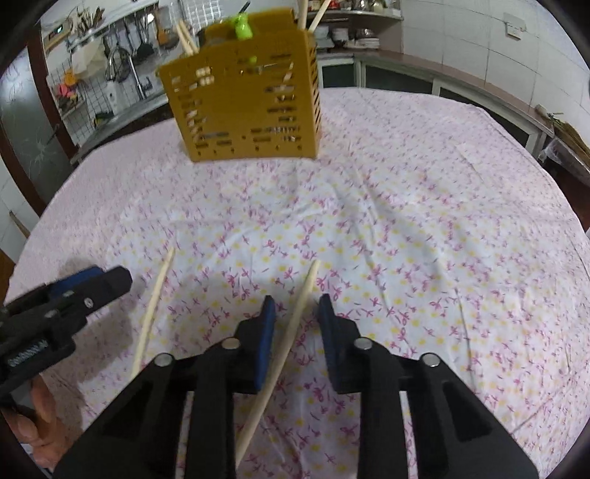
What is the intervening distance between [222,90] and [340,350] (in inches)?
8.80

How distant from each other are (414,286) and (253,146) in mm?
197

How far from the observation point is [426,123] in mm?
255

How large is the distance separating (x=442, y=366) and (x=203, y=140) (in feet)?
0.896

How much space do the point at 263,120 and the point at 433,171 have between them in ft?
0.567

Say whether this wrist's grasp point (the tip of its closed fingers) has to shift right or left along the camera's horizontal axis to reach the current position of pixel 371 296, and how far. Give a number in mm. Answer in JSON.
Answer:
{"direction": "right", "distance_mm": 43}

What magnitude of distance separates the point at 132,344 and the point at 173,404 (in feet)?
0.320

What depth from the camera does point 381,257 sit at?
139 mm

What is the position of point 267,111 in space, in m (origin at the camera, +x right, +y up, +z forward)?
(-0.027, 0.122, 0.185)

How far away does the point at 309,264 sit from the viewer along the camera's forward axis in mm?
142

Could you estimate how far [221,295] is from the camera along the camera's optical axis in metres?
0.135

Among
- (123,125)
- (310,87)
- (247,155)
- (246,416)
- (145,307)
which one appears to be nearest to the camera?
(246,416)

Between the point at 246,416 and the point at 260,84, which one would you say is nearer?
the point at 246,416

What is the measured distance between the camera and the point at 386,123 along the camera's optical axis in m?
0.254

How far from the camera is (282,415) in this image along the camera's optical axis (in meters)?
0.089

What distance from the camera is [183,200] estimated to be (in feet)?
0.653

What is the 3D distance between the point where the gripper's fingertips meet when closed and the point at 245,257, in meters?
0.049

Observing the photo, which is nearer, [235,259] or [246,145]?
[235,259]

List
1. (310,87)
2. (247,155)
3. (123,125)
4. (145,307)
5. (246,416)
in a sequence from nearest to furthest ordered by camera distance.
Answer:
(246,416) < (145,307) < (310,87) < (247,155) < (123,125)

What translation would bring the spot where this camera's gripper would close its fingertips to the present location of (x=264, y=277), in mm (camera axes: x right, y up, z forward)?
(-20, 15, 10)

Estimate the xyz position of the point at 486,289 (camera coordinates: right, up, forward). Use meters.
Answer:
(0.130, -0.032, 0.112)

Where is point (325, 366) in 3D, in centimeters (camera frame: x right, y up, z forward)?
(1.5, -6.4, 10.4)

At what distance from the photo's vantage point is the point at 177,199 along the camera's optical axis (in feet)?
0.662

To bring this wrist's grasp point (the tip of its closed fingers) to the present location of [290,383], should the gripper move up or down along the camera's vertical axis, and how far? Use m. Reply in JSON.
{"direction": "down", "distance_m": 0.035}

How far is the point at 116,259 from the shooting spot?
162mm

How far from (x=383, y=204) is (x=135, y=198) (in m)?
0.262

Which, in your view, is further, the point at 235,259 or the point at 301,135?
the point at 301,135
